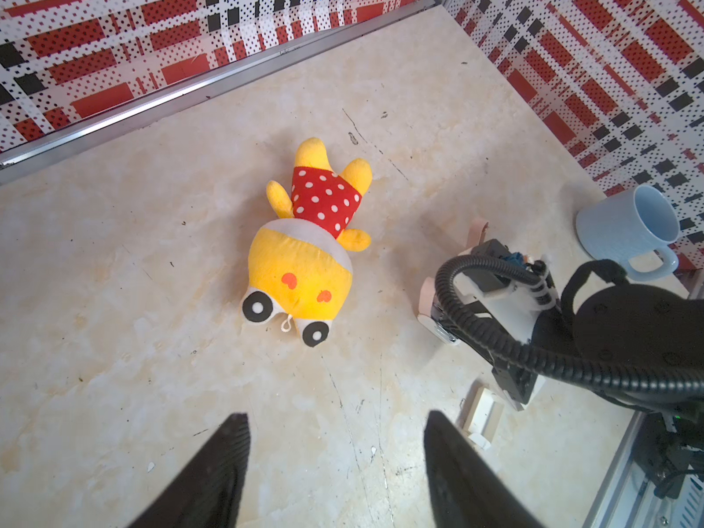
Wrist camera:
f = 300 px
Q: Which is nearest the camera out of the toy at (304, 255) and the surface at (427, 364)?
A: The toy at (304, 255) is in front.
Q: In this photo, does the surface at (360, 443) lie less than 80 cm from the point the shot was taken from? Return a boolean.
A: True
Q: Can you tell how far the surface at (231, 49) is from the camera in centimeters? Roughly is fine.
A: Roughly 44 cm.
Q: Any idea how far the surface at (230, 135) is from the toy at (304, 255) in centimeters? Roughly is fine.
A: Looks like 22 cm.
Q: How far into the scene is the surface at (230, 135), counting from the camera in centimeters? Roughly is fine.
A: Maybe 39 cm.
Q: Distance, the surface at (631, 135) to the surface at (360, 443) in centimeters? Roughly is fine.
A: Looks like 70 cm.
